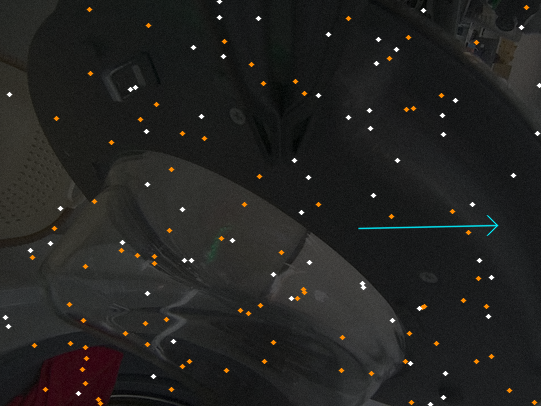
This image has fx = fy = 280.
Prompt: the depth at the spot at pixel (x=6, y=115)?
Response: About 41.2 centimetres.

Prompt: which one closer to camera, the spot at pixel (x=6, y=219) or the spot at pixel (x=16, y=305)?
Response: The spot at pixel (x=16, y=305).

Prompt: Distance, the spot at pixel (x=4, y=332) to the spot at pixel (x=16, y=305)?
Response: About 5.0 centimetres.

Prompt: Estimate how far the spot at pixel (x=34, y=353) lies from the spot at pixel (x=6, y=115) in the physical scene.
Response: About 34.0 centimetres.

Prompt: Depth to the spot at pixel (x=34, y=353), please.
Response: About 29.3 centimetres.

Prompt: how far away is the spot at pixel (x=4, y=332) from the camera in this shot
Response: About 28.2 centimetres.

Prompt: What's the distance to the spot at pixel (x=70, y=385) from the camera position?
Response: About 31.0 centimetres.

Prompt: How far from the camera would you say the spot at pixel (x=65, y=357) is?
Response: About 31.4 centimetres.

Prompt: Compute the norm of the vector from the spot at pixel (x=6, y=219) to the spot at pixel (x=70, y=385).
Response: About 24.4 centimetres.

